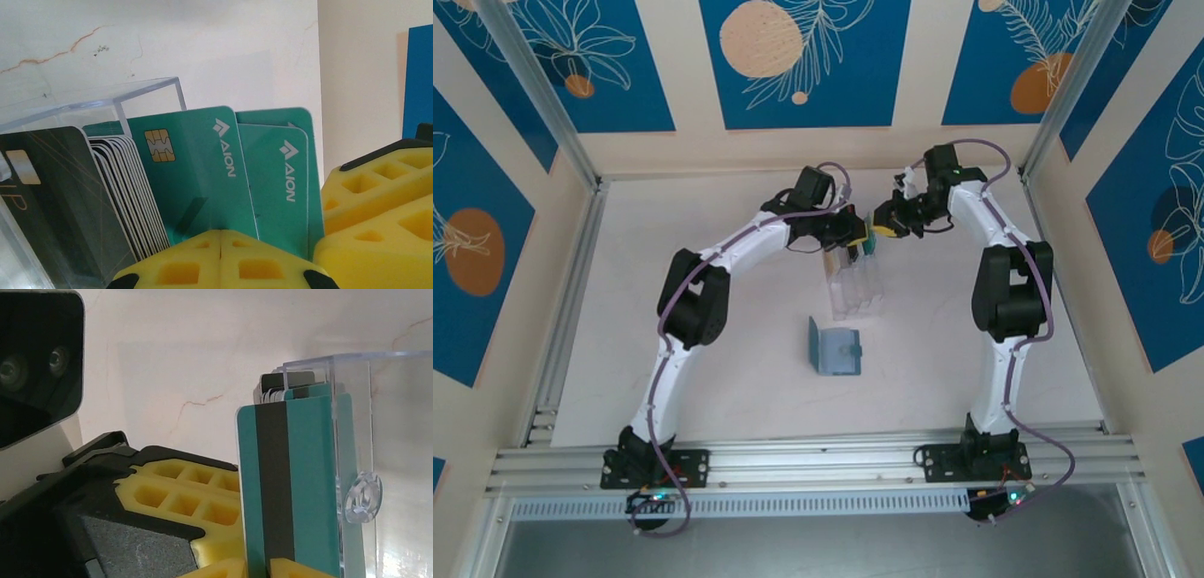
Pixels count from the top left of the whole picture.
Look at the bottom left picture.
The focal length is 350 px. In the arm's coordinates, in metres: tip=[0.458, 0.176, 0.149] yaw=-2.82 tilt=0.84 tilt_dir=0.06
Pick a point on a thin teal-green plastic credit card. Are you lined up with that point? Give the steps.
Thin teal-green plastic credit card: pixel (285, 475)
Spot straight below the gripper: (290, 555)
Offset right in the image ≈ -0.001 m
Offset up in the image ≈ 0.026 m
Image right, in the arm's axes = (cos(yaw), sin(yaw)) = (cos(-2.82), sin(-2.82)) = (-0.949, -0.316)
Image up, in the arm's axes = (-sin(yaw), cos(yaw)) = (0.316, -0.949)
Move = offset right × image right + offset up × image up = -0.001 × (-0.949, -0.316) + 0.026 × (0.316, -0.949) = (0.009, -0.024) m
Goal = tip + move = (0.458, 0.176) + (0.009, -0.024) = (0.467, 0.152) m
Distance to move = √(0.009² + (-0.024)²) = 0.026 m
Lined up (within 0.02 m)? 0.026 ≥ 0.02, so no
